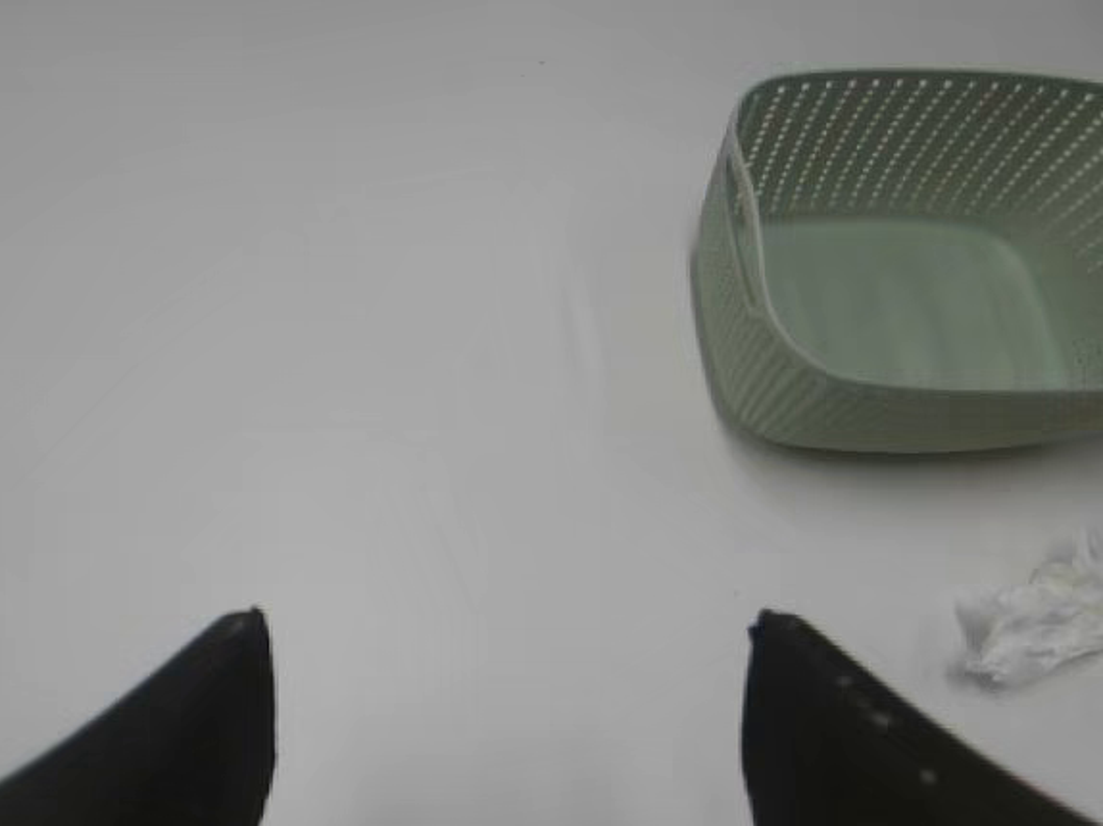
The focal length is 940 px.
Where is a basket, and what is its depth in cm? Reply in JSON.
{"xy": [900, 250], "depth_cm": 48.3}
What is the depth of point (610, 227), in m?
0.482
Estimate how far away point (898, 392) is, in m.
0.352
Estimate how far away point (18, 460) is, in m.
0.393
